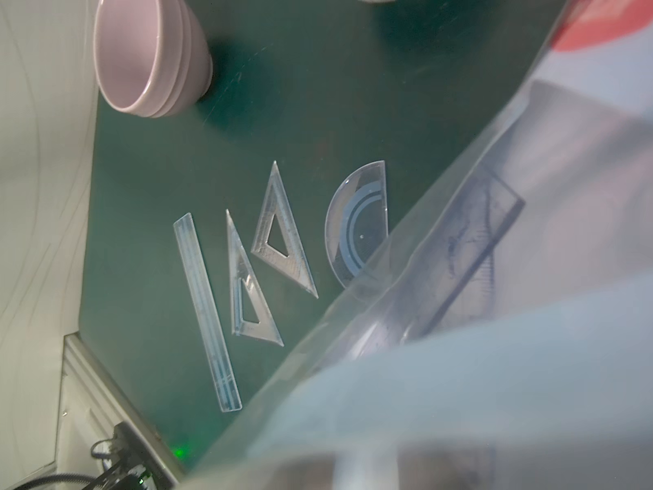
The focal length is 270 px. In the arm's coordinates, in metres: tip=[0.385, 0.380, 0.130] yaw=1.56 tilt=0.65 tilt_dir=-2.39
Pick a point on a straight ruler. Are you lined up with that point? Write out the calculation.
Straight ruler: pixel (207, 314)
Spot straight below the gripper: (436, 315)
Gap right in the image: about -0.257 m
Gap up in the image: about -0.033 m
Image right, in the arm's axes = (cos(yaw), sin(yaw)) = (cos(1.56), sin(1.56)) = (0.011, 1.000)
Image up, in the arm's axes = (-sin(yaw), cos(yaw)) = (-1.000, 0.011)
Move = gap right * image right + gap up * image up = -0.257 * (0.011, 1.000) + (-0.033) * (-1.000, 0.011) = (0.030, -0.257) m
New position = tip + move = (0.385, 0.380) + (0.030, -0.257) = (0.415, 0.123) m
Distance to move = sqrt(0.030^2 + (-0.257)^2) = 0.259 m
Lined up (within 0.02 m)? 0.259 >= 0.02, so no
